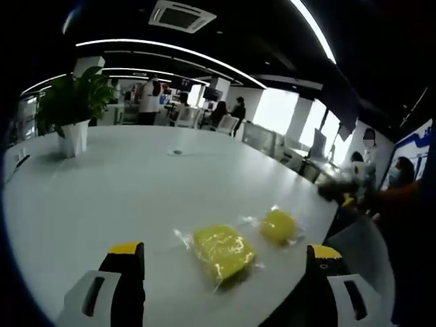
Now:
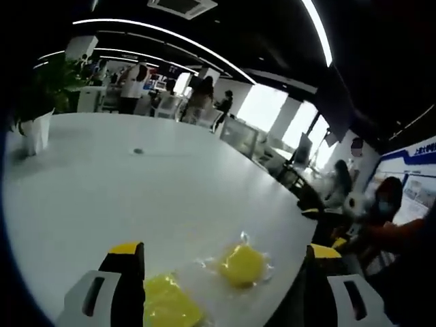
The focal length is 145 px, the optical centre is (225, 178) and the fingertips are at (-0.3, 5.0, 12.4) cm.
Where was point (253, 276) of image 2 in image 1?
[289, 234]
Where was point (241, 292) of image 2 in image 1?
[282, 247]
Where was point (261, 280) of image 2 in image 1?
[295, 238]
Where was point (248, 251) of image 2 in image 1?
[283, 213]
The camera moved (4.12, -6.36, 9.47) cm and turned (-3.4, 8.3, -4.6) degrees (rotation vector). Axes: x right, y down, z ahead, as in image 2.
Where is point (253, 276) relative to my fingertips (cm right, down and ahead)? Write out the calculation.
Match in image 1: (289, 234)
Lens distortion: too large to triangulate
Depth by eye: about 20.2 cm
Right of the camera: about 4.8 cm
Down from the camera: about 16.8 cm
Offset = (right, down, depth) - fingertips = (4.8, 16.8, 20.2) - (-0.3, 5.0, 12.4) = (5.1, 11.8, 7.8) cm
Between the fingers? no
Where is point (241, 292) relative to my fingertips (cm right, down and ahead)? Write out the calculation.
Match in image 1: (282, 247)
Lens distortion: too large to triangulate
Depth by eye: about 20.0 cm
Right of the camera: about 2.9 cm
Down from the camera: about 20.6 cm
Offset = (right, down, depth) - fingertips = (2.9, 20.6, 20.0) - (-0.3, 5.0, 12.4) = (3.2, 15.6, 7.6) cm
Between the fingers? no
